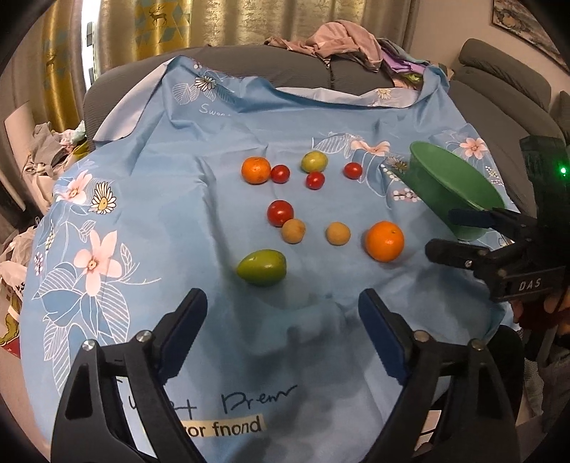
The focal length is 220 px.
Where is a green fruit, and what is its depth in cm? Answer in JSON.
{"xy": [264, 267], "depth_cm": 18.5}
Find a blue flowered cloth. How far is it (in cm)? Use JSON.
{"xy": [284, 376], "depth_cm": 12.5}
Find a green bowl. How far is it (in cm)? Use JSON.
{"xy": [430, 172], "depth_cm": 23.5}
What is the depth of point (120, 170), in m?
0.284
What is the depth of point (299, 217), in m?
0.267
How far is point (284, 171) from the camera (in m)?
0.301
